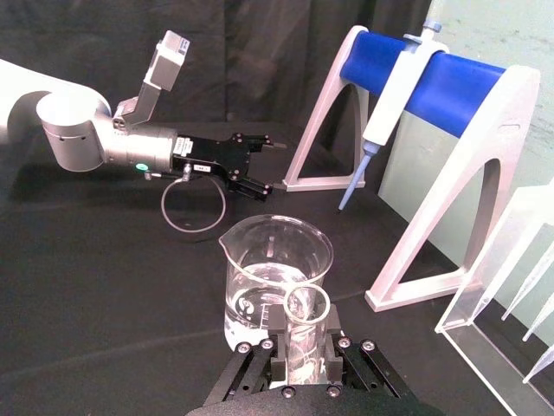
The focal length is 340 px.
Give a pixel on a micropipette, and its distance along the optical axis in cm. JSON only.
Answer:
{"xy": [389, 113], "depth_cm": 38.8}

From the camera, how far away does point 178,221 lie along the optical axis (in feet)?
1.64

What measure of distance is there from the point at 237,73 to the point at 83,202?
0.48 m

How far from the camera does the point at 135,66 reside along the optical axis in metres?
0.74

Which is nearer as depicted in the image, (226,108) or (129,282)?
(129,282)

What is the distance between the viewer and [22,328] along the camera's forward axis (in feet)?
1.07

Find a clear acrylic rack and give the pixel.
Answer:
(502, 295)

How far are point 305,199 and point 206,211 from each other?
17.7cm

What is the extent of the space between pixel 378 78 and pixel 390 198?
63.5cm

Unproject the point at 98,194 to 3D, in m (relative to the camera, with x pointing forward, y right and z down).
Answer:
(0.530, -0.278, -0.022)

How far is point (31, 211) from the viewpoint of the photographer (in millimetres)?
474

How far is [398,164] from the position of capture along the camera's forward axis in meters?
0.97

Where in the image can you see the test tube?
(305, 333)

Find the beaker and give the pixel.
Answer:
[275, 281]

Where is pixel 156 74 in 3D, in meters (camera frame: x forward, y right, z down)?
(0.331, -0.117, -0.130)

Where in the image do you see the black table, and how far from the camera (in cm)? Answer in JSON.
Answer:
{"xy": [105, 321], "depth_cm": 34.5}

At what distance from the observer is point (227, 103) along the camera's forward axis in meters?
0.85

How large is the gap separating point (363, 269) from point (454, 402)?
0.629ft

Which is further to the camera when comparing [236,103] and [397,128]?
[397,128]

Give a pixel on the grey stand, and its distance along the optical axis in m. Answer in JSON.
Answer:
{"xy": [459, 113], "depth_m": 0.333}

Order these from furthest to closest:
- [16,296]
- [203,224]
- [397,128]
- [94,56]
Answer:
[397,128] > [94,56] > [203,224] > [16,296]

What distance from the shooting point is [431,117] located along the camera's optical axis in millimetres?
362

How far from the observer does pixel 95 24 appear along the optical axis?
67.7 centimetres
